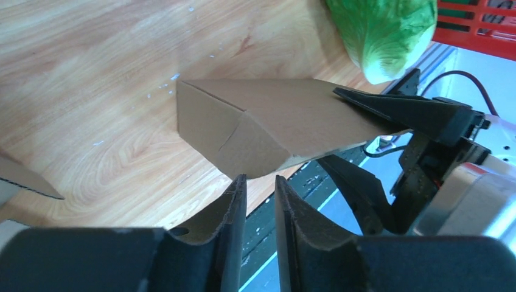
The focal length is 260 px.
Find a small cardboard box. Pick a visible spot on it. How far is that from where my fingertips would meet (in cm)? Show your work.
Where the fingertips would meet: at (260, 179), depth: about 14.9 cm
Small cardboard box: at (260, 125), depth: about 14.4 cm
Forward = object depth - fingertip depth = 14.4 - 14.9 = -0.5 cm
Right of the fingertips: about 0.0 cm
Down from the fingertips: about -3.0 cm
Total distance = sqrt(forward^2 + right^2 + down^2) = sqrt((-0.5)^2 + 0.0^2 + (-3.0)^2) = 3.0 cm
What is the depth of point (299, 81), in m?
0.291
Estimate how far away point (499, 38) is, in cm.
29.3
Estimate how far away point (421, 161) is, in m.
0.194
